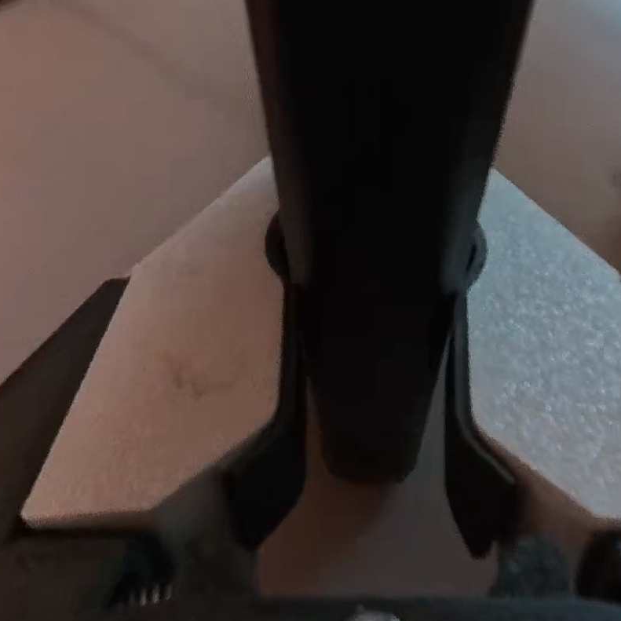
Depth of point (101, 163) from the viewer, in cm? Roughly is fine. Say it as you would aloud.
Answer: Twenty-one centimetres
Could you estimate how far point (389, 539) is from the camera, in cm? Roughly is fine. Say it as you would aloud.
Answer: Seventeen centimetres
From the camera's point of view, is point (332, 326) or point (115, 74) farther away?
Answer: Point (115, 74)
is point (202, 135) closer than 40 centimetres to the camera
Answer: Yes
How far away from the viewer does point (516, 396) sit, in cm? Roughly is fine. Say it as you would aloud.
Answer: Eight centimetres
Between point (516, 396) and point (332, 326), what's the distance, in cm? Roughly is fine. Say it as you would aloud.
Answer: Three centimetres
